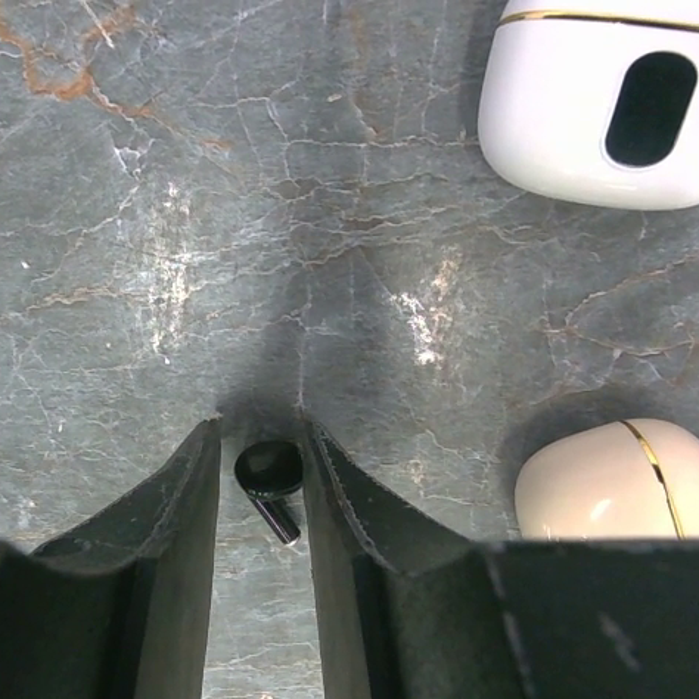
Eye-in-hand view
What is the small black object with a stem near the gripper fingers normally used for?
It looks like an earbud, which is normally used for listening to audio.

How far laterally do the gripper fingers have to travel to be aligned with the closed beige case at column 627, row 494 in centimetres?
8 centimetres to the right

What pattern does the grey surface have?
It has a marble-like pattern of thin pale and rusty-brown veins.

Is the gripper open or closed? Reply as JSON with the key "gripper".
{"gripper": "open"}

How far across, left or right, is the white case at column 612, row 103 from the jaws in centimetres?
6 centimetres to the right

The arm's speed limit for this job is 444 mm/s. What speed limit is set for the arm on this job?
The arm's speed limit is 444 mm/s.

